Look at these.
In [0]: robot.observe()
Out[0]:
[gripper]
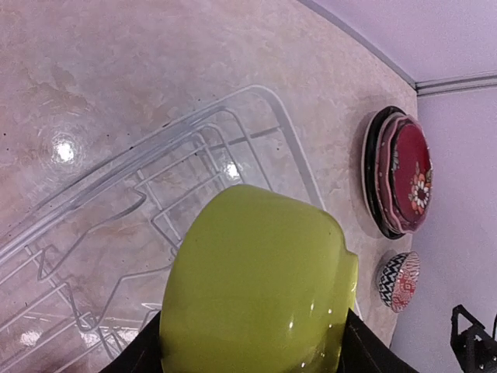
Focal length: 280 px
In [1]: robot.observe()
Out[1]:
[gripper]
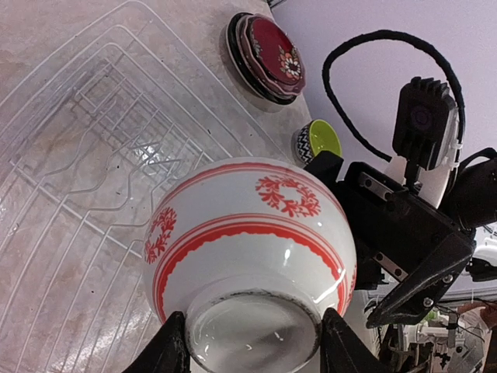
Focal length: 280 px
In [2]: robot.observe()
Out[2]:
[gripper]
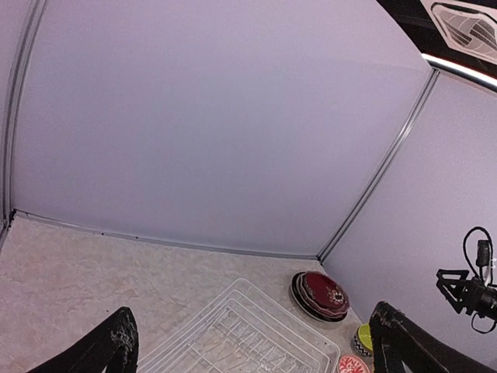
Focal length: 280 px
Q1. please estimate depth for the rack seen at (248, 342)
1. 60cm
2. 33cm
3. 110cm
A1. 1.

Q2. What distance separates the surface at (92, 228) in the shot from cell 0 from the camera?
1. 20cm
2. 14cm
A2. 1.

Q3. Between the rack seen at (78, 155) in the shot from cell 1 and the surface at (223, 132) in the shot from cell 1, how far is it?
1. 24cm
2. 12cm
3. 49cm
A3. 1.

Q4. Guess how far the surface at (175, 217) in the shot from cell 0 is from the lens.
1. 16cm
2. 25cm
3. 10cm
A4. 2.

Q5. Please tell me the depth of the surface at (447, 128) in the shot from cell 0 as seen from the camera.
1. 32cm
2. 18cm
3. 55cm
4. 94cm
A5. 3.

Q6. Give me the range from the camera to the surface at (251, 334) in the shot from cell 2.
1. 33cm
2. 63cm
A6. 2.

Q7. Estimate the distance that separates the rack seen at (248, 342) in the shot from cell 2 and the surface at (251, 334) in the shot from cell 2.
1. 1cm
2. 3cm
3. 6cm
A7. 2.

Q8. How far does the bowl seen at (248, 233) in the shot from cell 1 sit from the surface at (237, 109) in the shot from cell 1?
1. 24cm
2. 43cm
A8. 2.

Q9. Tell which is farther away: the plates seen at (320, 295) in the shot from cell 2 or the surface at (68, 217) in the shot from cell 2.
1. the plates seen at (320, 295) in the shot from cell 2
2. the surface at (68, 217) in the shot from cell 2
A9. 1.

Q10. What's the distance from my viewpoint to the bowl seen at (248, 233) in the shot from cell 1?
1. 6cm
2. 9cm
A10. 2.

